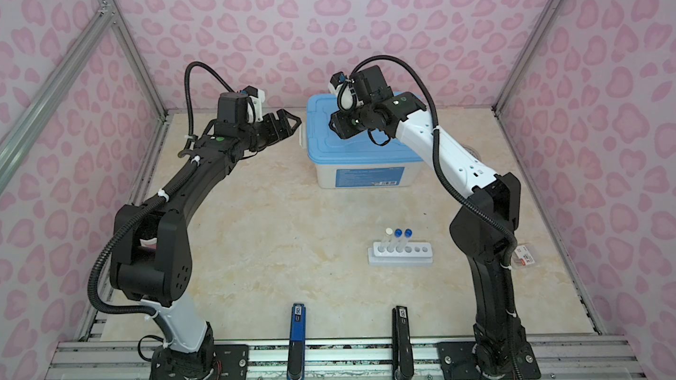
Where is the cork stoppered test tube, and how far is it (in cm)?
(389, 231), 76.9 cm
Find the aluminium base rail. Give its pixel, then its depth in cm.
(81, 365), 76.2 cm
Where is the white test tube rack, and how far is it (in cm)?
(415, 253), 85.8 cm
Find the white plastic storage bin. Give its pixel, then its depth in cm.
(392, 175), 95.6 cm
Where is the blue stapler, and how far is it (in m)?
(297, 342), 0.763 m
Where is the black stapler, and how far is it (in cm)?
(402, 371), 68.9 cm
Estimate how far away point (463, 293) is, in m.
0.844
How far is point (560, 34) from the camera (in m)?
0.974
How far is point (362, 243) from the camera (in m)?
0.920
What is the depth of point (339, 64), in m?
1.128
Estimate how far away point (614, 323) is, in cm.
81.0
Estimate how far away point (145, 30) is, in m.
1.027
